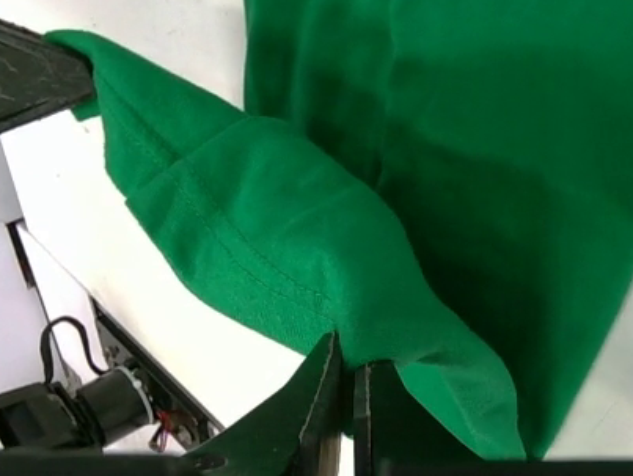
Which is nearest the camera out of the spot at pixel column 592, row 73 and the spot at pixel column 252, row 340?
spot at pixel column 592, row 73

Which is nearest the camera out of the spot at pixel column 461, row 173 and the spot at pixel column 171, row 374?
spot at pixel column 461, row 173

Which is nearest the camera out of the spot at pixel column 74, row 314 and the spot at pixel column 569, row 283?
spot at pixel column 569, row 283

In the actual world, the spot at pixel column 153, row 286 is how far from the spot at pixel column 569, row 283? Use millimeters. Roughly is fine.
387

What's the distance from my viewpoint to the spot at pixel column 153, row 286? Use millimeters. Roughly is fine.
515

